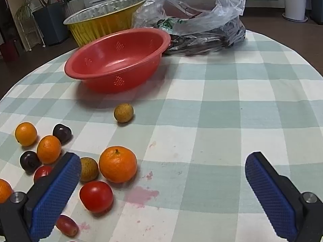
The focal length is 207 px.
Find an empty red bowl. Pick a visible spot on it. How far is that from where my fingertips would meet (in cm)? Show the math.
Where the fingertips would meet: at (164, 153), depth ≈ 12.9 cm
Empty red bowl: at (117, 59), depth ≈ 43.9 cm
Forward = object depth - fingertip depth = 43.9 - 12.9 = 31.0 cm
Right of the fingertips ≈ -9.9 cm
Down from the fingertips ≈ -11.7 cm
Total distance = √(forward² + right² + down²) = √(31.0² + (-9.9)² + (-11.7)²) = 34.6 cm
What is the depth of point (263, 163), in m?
0.09
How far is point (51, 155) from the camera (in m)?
0.22
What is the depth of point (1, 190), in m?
0.18
